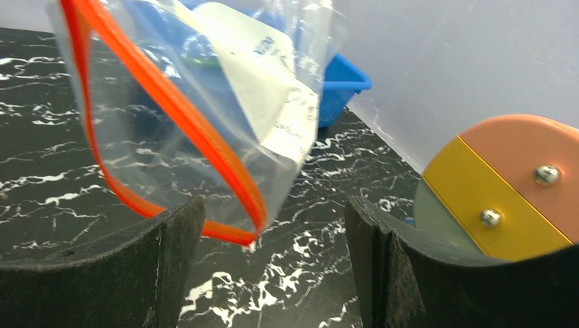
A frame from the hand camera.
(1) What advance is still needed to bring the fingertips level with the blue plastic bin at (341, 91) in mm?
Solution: 371
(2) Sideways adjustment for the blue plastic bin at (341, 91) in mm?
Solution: right by 109
